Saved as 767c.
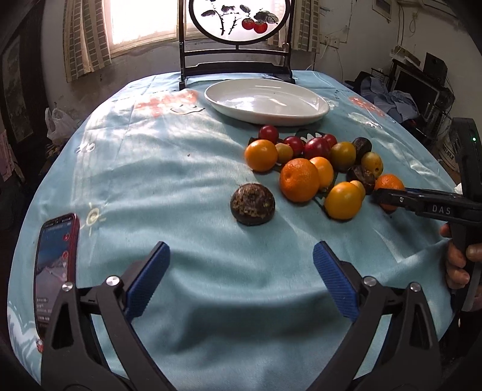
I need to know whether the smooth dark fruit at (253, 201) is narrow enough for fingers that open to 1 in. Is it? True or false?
False.
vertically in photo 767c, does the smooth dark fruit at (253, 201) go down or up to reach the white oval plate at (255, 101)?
Up.
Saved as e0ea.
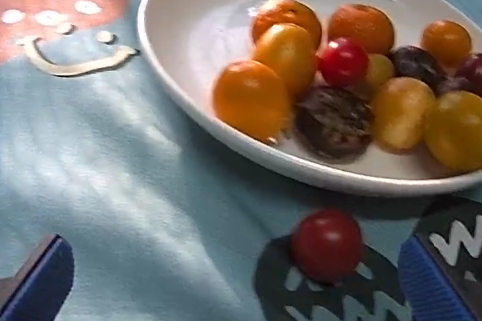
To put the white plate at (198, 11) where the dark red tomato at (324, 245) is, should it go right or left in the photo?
Right.
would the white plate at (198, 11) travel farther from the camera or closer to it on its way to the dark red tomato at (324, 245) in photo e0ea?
Closer.
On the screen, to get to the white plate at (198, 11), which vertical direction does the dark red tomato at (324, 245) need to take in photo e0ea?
Up.
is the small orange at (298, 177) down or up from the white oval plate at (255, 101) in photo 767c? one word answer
Down.
